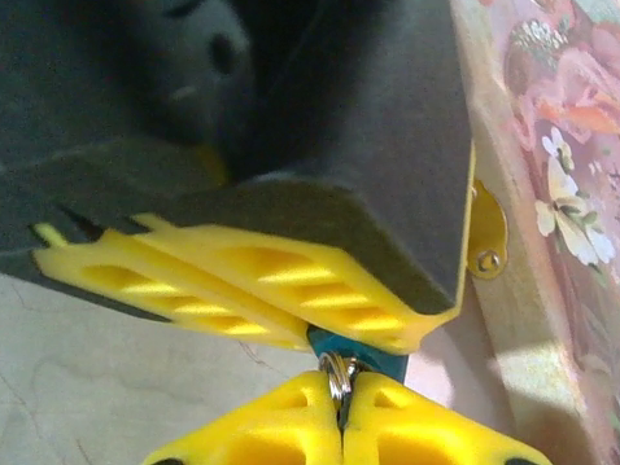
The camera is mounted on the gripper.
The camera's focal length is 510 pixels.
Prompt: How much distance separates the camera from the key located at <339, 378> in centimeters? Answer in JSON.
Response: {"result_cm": 8.7}

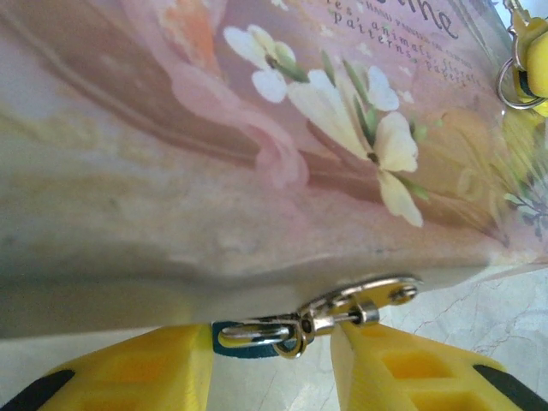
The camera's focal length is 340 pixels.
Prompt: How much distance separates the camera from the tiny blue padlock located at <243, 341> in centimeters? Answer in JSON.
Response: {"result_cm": 6.4}

